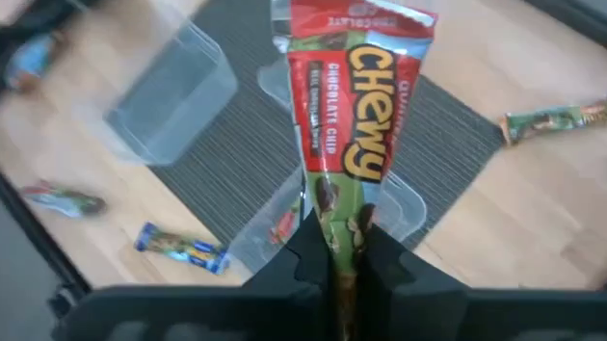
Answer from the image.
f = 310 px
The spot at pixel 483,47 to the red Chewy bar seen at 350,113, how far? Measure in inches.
17.3
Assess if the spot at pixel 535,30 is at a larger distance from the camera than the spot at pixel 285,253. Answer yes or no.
yes
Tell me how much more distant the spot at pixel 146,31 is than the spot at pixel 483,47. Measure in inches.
3.9
